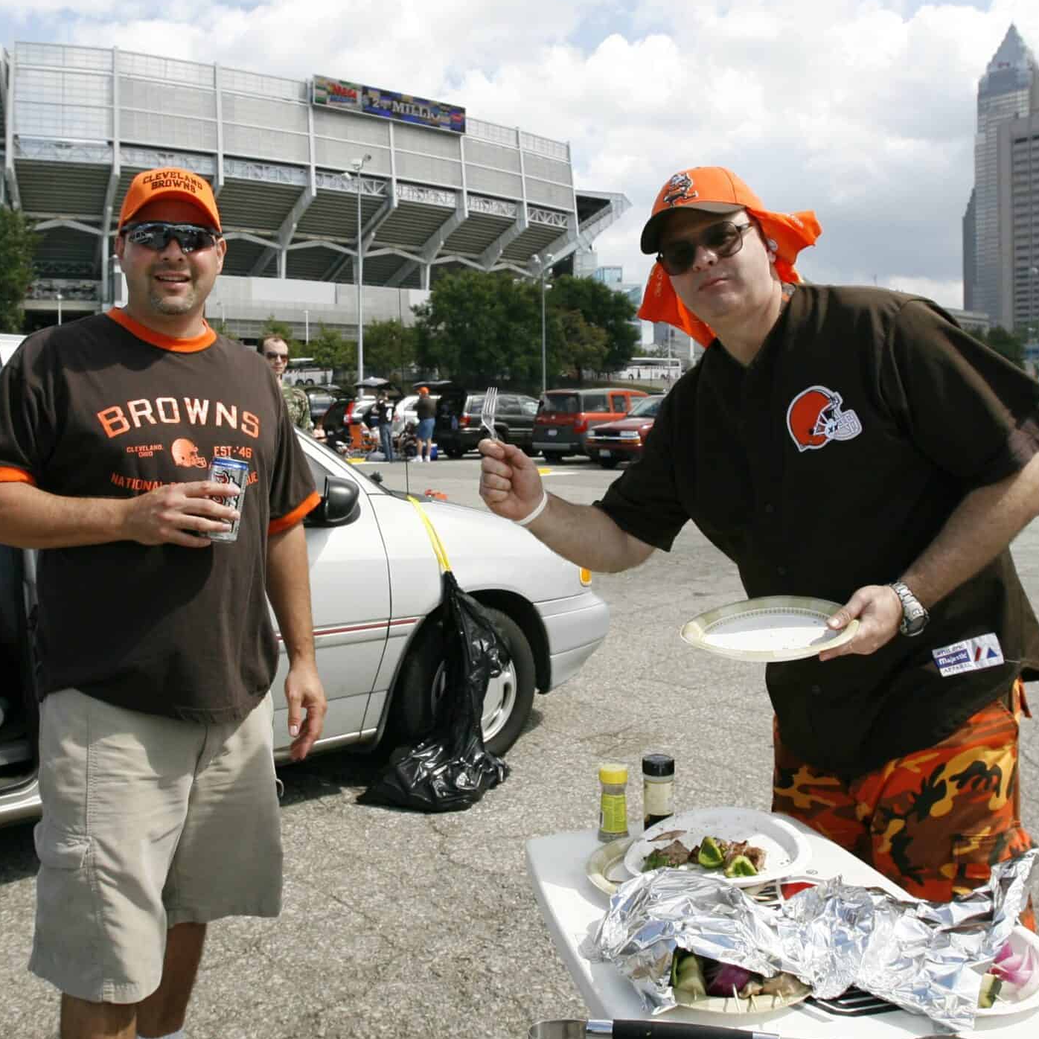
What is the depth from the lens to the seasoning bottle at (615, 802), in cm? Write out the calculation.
Edge pixels: (613, 763), (613, 840)
Real size across the view ≈ 15.1 cm
Size in the image = 840 - 763 = 77 px
Focal length ≈ 1080 px
Depth = focal length × real size / size in the image = 1080 × 15.1 / 77 = 211.8 cm
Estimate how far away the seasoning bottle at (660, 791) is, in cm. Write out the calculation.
Edge pixels: (647, 753), (647, 830)
Real size across the view ≈ 15.1 cm
Size in the image = 830 - 753 = 77 px
Depth = focal length × real size / size in the image = 1080 × 15.1 / 77 = 211.8 cm
